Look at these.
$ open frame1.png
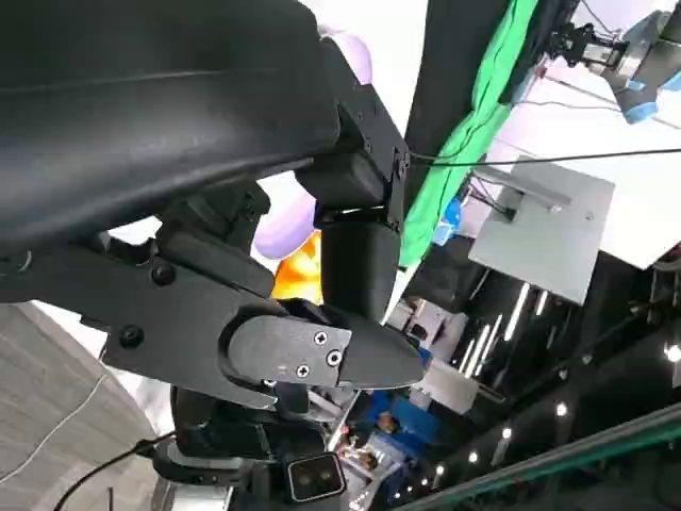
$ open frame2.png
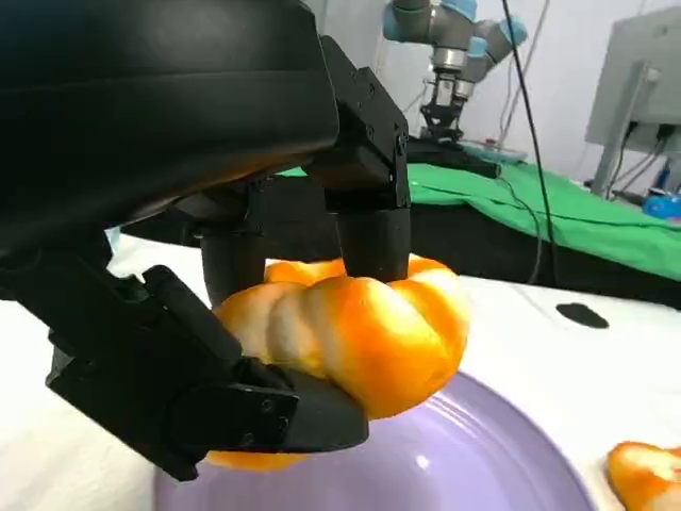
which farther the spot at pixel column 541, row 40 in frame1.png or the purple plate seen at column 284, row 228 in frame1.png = spot at pixel column 541, row 40 in frame1.png
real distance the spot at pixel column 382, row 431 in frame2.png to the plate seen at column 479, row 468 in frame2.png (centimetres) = 5.5
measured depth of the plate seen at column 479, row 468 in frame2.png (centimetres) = 22.3
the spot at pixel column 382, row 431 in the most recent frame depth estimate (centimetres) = 24.1
